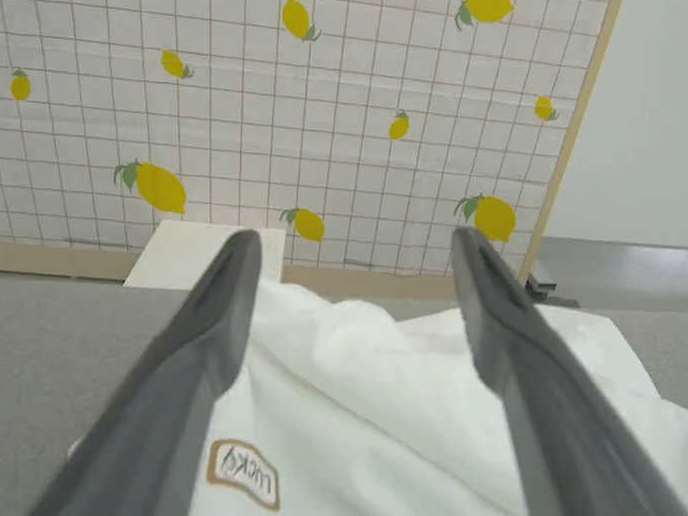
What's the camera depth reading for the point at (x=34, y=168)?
80.8 cm.
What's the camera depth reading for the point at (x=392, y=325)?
26.7 cm.
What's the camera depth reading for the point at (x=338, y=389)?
24.2 cm.
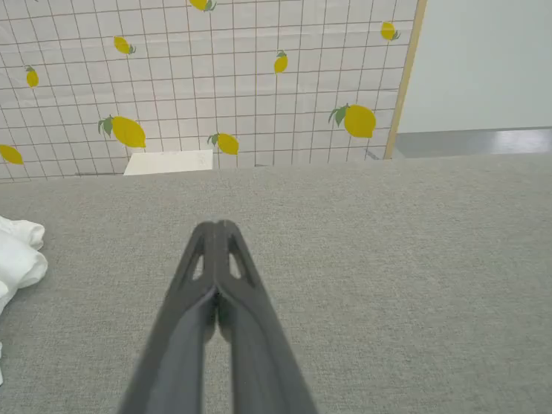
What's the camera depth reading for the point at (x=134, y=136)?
92.2 cm.
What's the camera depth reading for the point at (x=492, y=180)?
45.0 cm.
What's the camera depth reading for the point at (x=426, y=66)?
112.2 cm.
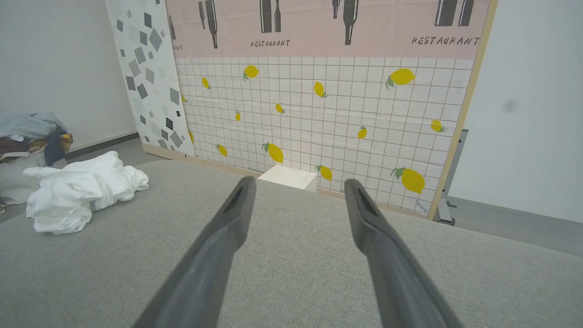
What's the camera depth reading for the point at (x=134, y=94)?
140.4 cm.
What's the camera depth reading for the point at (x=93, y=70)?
154.1 cm.
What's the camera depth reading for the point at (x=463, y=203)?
94.0 cm.
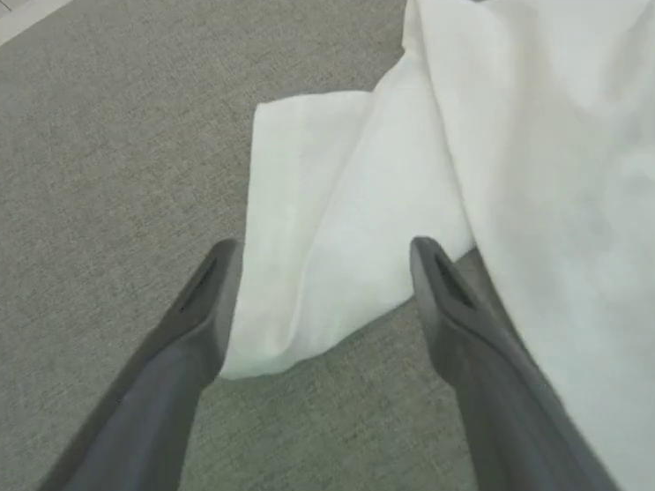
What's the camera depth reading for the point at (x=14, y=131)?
19.4 cm.
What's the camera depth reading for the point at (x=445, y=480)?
11.6 cm.
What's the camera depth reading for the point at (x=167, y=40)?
19.8 cm.
